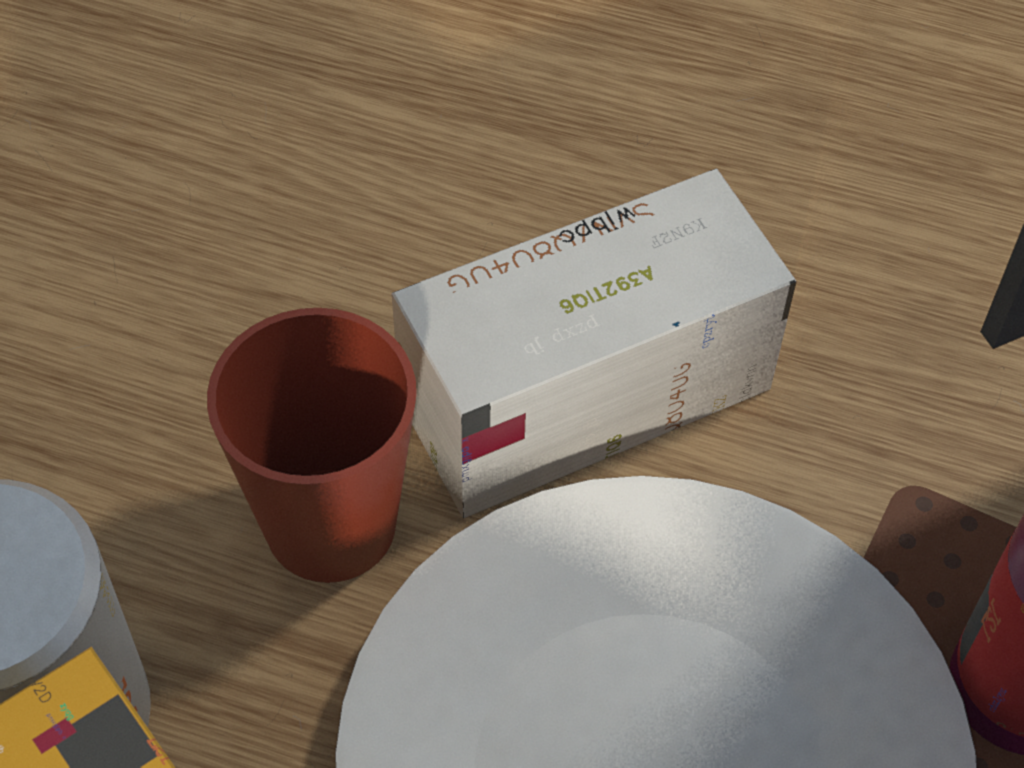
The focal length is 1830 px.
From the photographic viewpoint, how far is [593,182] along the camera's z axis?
789mm

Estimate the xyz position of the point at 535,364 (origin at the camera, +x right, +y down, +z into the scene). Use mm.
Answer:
(8, -7, 648)

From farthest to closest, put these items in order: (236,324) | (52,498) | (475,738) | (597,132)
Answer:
(597,132), (236,324), (475,738), (52,498)

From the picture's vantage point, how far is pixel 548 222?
777 mm

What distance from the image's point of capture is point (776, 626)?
66.7 cm

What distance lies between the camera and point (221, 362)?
62.5 centimetres

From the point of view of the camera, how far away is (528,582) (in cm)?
67.0

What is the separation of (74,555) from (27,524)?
19mm

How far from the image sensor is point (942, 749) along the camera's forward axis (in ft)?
2.060

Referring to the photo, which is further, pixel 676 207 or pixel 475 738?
pixel 676 207

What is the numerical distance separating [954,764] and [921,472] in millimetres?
131

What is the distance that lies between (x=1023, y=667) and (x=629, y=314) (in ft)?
0.598

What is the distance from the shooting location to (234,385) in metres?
0.636

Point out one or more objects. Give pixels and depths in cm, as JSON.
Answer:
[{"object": "cup", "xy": [317, 424], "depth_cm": 68.3}]

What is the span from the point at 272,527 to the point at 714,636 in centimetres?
16.5

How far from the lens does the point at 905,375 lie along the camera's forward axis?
737 millimetres

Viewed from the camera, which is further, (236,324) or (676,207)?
(236,324)

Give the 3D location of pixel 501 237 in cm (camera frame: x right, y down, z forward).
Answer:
(-0.4, -6.2, 77.2)
